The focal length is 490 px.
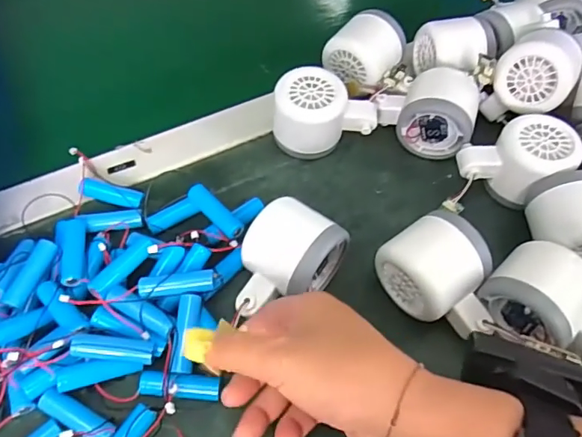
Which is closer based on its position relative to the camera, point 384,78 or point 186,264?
point 186,264

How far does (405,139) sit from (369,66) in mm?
69

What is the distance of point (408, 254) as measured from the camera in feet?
1.021

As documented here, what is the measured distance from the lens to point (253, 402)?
283mm

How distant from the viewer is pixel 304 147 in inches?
15.93

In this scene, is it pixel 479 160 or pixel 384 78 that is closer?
pixel 479 160

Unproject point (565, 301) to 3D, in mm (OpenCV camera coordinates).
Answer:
(171, 52, 306)

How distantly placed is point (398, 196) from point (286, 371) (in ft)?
0.668

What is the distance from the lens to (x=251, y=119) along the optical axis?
1.411 ft

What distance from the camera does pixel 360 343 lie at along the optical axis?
0.791 ft

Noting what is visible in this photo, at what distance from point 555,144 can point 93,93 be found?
0.513 metres

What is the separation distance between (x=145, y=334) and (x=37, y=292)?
8.4 cm

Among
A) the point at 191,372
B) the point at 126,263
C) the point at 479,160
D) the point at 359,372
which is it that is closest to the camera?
the point at 359,372

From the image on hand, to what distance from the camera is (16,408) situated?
0.302m

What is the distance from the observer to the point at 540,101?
1.276 ft

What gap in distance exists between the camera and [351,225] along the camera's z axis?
0.384m

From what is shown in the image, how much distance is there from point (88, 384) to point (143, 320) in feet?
0.161

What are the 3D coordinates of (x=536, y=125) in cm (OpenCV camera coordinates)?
(18.4, -7.0, 37.0)

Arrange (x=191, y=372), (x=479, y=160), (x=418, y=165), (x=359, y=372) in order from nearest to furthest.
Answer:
(x=359, y=372) < (x=191, y=372) < (x=479, y=160) < (x=418, y=165)

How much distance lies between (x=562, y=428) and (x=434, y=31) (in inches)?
13.01

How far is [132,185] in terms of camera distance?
15.80 inches

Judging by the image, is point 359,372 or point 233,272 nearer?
point 359,372

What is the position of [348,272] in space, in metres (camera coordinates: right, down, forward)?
(0.044, 0.041, 0.374)
